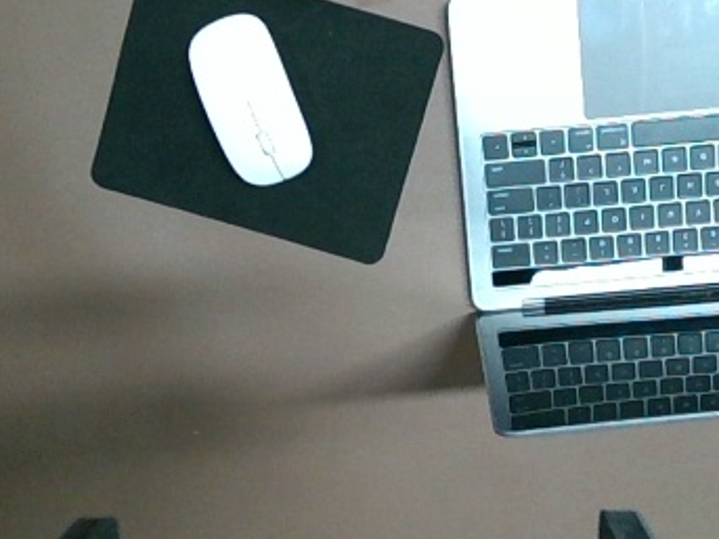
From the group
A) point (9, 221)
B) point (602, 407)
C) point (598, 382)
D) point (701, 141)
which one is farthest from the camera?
point (9, 221)

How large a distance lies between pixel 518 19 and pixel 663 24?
0.094 m

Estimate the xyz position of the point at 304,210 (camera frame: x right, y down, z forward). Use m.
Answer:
(-0.036, -0.040, 0.555)

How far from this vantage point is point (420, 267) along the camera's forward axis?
0.556 m

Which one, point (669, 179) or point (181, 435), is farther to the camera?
point (181, 435)

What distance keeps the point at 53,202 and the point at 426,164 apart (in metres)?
0.256

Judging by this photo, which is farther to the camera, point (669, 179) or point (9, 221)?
point (9, 221)

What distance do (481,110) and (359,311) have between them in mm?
160

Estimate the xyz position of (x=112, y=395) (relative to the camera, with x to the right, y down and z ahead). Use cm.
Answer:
(-17.3, 8.8, 59.0)

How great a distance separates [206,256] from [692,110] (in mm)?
341

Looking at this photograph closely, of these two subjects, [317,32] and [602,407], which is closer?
[602,407]

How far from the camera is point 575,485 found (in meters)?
0.575

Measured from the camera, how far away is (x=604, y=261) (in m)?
0.538

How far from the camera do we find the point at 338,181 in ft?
1.803

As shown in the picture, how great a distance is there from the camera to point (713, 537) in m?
0.574

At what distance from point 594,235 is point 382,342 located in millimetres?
162

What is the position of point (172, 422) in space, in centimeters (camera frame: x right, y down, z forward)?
(-13.1, 10.7, 59.0)

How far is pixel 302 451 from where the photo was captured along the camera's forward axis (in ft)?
1.926

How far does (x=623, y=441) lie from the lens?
0.566m

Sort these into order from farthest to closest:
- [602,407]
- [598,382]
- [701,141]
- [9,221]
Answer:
1. [9,221]
2. [701,141]
3. [598,382]
4. [602,407]

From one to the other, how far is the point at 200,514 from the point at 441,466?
177mm

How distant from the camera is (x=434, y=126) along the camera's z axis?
537mm

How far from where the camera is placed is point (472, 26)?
514 mm
